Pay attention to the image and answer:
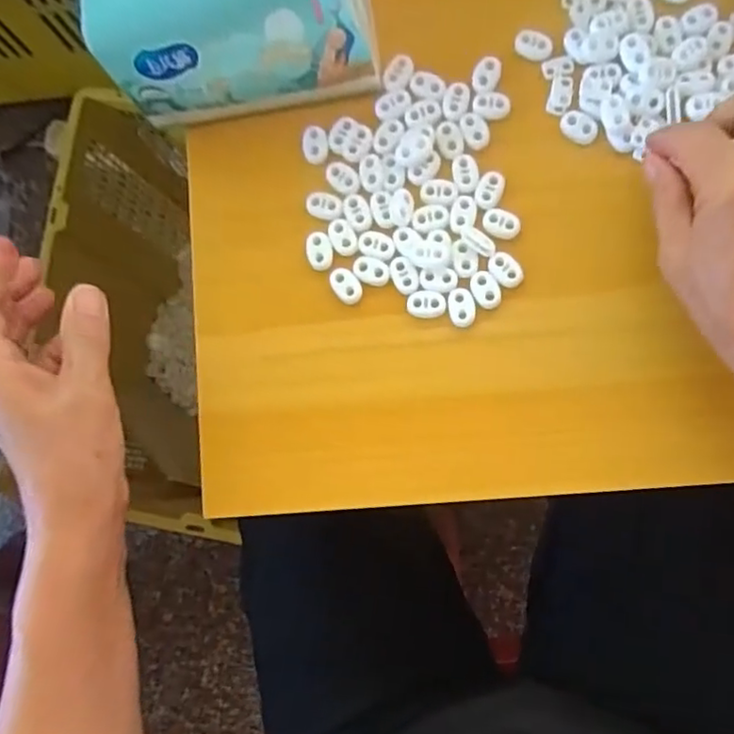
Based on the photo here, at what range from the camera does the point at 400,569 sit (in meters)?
0.46

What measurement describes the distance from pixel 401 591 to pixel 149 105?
35.9 cm

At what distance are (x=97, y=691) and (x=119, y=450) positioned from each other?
126mm

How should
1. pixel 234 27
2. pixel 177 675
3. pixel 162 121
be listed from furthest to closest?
pixel 177 675 → pixel 162 121 → pixel 234 27

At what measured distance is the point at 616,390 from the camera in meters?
0.34

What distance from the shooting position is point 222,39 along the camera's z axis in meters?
0.37

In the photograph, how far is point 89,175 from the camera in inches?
32.09

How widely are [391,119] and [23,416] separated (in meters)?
0.26

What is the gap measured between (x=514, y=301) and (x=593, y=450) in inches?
3.91

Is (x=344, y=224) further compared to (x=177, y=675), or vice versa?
(x=177, y=675)

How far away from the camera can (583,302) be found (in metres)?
0.35

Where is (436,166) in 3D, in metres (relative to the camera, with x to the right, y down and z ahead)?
(0.046, -0.114, 0.385)

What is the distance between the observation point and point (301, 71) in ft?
1.26

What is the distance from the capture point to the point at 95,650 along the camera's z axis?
0.32 m

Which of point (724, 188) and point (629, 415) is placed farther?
point (629, 415)

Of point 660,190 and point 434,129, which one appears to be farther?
point 434,129

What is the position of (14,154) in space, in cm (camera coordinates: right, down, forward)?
(-52.6, -30.6, 109.0)

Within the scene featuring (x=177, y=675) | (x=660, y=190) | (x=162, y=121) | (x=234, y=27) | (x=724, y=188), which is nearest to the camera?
(x=724, y=188)

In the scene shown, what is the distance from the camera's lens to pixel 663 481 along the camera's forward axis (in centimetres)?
32.7

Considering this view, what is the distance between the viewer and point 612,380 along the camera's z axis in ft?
1.11

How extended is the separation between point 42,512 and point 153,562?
2.122 ft

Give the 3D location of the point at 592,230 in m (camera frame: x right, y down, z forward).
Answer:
(0.133, -0.076, 0.357)

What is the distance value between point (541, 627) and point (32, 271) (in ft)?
1.37
